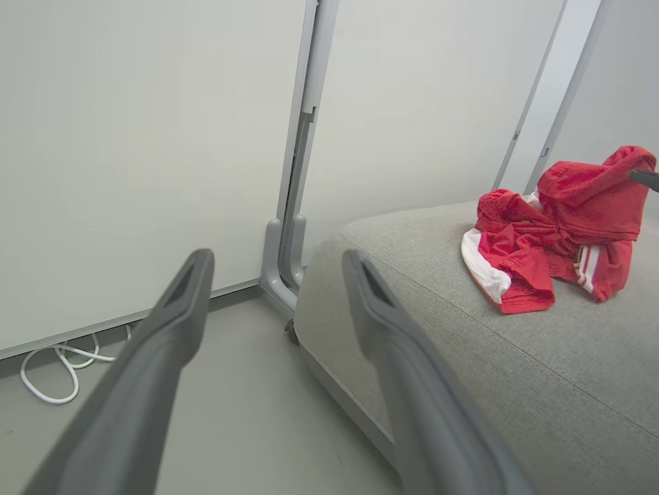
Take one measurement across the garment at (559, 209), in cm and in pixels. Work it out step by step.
Real size ≈ 14.9 cm
Endpoints: (550, 168), (577, 283)
Size in pixels = sqrt((577 - 550)^2 + (283 - 168)^2) = 118 px
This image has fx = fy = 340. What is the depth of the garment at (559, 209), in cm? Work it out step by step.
Distance = focal length * real size / size in pixels = 340 * 14.9 / 118 = 42.9 cm
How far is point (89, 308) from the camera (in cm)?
62.5
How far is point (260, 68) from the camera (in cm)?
62.9
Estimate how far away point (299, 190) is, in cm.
81.7
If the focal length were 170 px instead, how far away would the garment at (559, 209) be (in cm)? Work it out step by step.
Distance = focal length * real size / size in pixels = 170 * 14.9 / 118 = 21.5 cm
